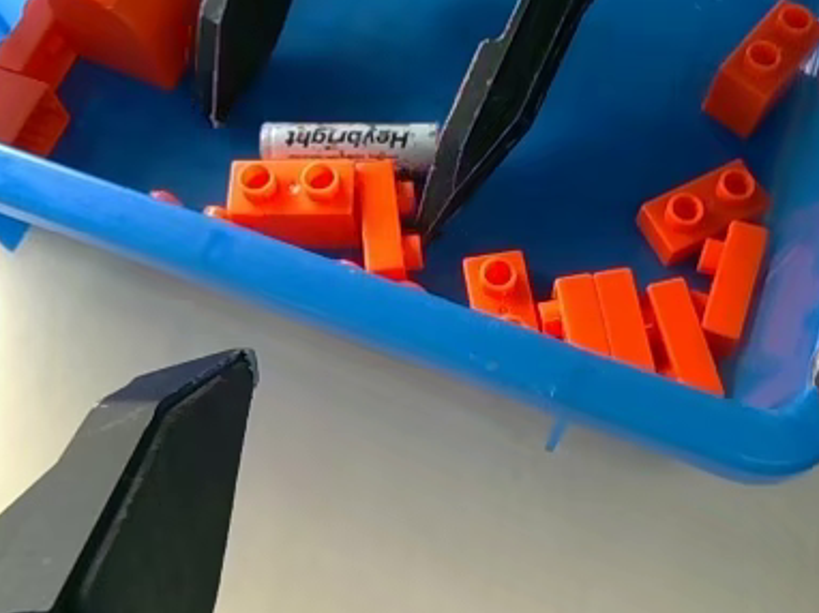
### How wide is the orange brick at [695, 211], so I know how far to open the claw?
About 1.5 centimeters.

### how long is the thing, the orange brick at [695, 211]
About 3.0 centimeters.

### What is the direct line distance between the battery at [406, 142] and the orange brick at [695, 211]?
About 7.2 centimeters.

